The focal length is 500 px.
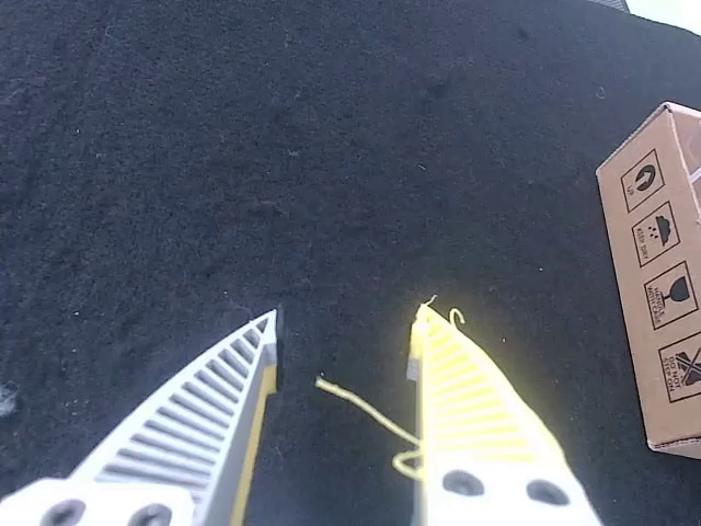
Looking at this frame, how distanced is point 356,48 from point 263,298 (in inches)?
6.76

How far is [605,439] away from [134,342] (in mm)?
189

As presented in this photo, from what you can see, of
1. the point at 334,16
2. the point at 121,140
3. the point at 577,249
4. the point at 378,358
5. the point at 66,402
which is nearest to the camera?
the point at 66,402

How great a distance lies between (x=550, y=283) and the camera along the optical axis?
23.7cm

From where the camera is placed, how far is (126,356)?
0.584ft

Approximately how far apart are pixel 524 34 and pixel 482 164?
0.433ft

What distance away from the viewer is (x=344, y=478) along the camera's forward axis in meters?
0.175

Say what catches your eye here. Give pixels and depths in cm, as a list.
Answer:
- cardboard box (663, 273): 21.8 cm

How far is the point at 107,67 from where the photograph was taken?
0.805 feet

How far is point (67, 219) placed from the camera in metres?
0.200

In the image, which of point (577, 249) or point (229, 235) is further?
point (577, 249)

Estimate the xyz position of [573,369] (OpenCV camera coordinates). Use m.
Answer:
(0.102, 0.049, 0.217)

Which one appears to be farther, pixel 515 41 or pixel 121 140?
pixel 515 41

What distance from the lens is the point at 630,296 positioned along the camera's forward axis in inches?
9.24

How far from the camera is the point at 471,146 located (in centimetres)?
27.3

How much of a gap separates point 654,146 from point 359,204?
0.467 feet

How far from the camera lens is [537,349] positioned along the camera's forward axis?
0.218m

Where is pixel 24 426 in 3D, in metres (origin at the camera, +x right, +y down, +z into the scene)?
(-0.101, 0.055, 0.160)
